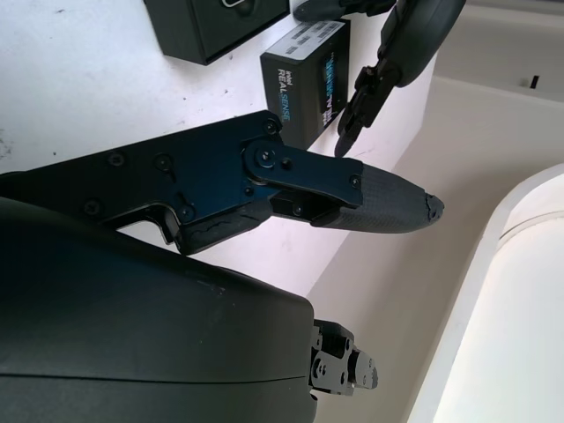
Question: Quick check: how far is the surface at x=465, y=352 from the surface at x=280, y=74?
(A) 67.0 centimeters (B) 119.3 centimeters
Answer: A

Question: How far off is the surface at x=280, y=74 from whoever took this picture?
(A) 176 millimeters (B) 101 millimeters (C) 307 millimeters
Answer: C

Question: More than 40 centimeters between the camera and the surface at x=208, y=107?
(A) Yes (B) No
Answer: B

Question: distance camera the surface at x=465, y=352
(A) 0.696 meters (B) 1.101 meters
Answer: A

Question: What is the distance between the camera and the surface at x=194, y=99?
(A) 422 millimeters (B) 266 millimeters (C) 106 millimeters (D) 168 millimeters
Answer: B

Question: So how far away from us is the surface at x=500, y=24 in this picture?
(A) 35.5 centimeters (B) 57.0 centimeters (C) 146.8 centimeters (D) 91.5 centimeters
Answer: C

